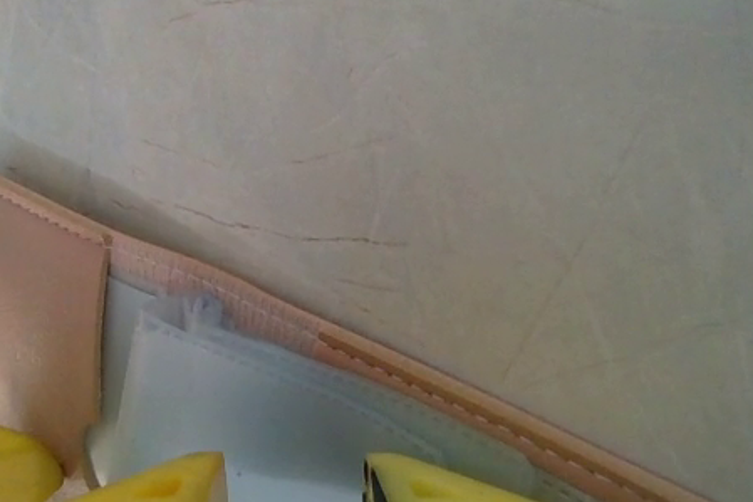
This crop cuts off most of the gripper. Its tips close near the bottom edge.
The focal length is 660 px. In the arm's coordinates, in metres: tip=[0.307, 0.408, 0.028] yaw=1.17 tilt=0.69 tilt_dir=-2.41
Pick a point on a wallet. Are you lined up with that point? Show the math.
Wallet: at (47, 286)
Going straight down, the gripper lands at: (339, 454)
Gap right in the picture: about -0.070 m
Gap up in the picture: about 0.017 m
Picture right, in the arm's axes = (cos(yaw), sin(yaw)) = (cos(1.17), sin(1.17)) = (0.390, 0.921)
Picture up, in the arm's axes = (-sin(yaw), cos(yaw)) = (-0.921, 0.390)
Move = gap right * picture right + gap up * picture up = -0.070 * (0.390, 0.921) + 0.017 * (-0.921, 0.390) = (-0.043, -0.058) m
Goal = tip + move = (0.307, 0.408) + (-0.043, -0.058) = (0.264, 0.350) m
Distance to move = sqrt((-0.043)^2 + (-0.058)^2) = 0.072 m
Lined up (within 0.02 m)? 0.072 >= 0.02, so no
